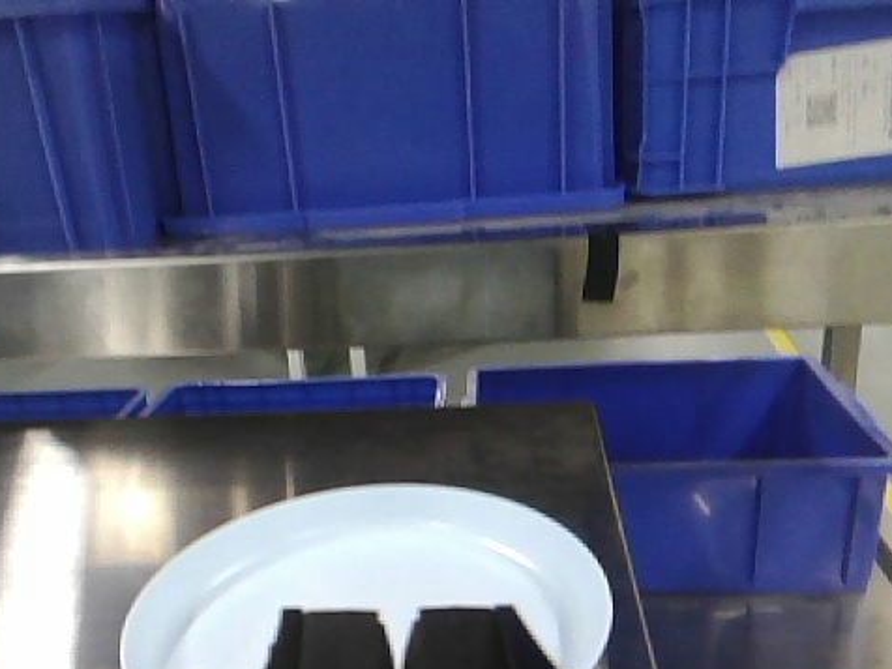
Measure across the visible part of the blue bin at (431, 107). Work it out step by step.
True size ~ 32.9 cm
Edge pixels: (171, 118), (609, 101)
Size in the image = sqrt((609 - 171)**2 + (118 - 101)**2) = 438 px
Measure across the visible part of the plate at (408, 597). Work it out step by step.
True size ~ 18.5 cm
Edge pixels: (120, 661), (594, 556)
Size in the image = sqrt((594 - 120)**2 + (661 - 556)**2) = 485 px
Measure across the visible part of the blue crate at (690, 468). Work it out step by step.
True size ~ 29.7 cm
Edge pixels: (690, 362), (690, 591)
Size in the image = 591 - 362 = 229 px
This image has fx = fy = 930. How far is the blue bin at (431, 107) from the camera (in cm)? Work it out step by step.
Distance from the camera = focal length * true size / size in the image = 930 * 32.9 / 438 = 69.9 cm
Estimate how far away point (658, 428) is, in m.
1.23
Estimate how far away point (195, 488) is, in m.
0.51
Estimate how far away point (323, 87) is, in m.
0.69
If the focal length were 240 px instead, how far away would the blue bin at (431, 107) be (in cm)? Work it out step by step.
Distance from the camera = focal length * true size / size in the image = 240 * 32.9 / 438 = 18.0 cm
